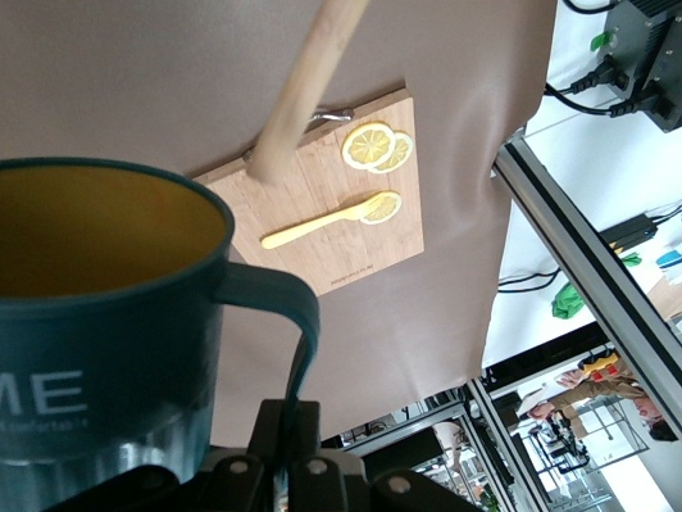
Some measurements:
Question: Which is the far one, pixel (591,34) or pixel (415,484)?
Answer: pixel (591,34)

Question: Pixel (296,389) and pixel (82,149): which one is nearer to the camera?
Answer: pixel (296,389)

Question: Range to pixel (62,263), in m? Digits only.
Answer: 0.159

Question: whats closer to the camera pixel (453,293) or pixel (667,114)
Answer: pixel (667,114)

